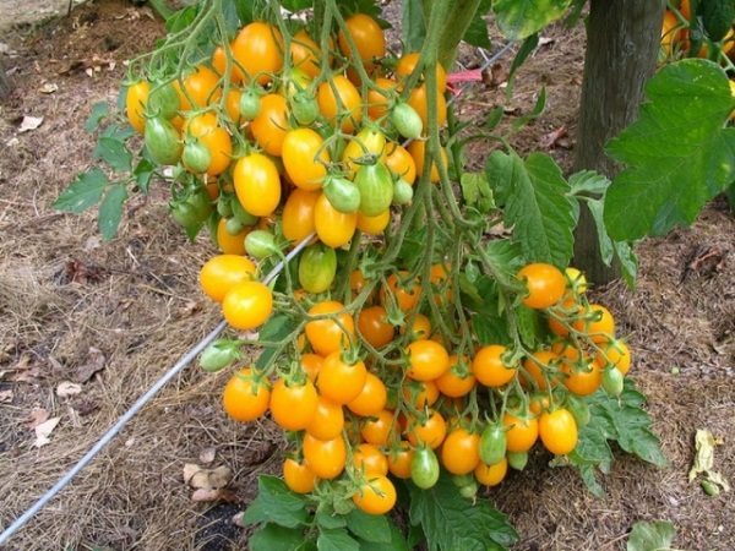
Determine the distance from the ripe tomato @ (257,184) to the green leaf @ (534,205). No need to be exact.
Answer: 0.21 m
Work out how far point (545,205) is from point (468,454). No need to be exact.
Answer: 0.18 m
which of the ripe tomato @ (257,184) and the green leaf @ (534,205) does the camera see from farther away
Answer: the green leaf
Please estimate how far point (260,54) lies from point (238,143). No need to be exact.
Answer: 0.05 m
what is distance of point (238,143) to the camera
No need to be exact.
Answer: 0.68 m
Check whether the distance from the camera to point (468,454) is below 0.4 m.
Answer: nope
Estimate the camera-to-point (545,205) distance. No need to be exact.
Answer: 0.78 m
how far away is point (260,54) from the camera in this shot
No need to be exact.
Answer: 0.68 m
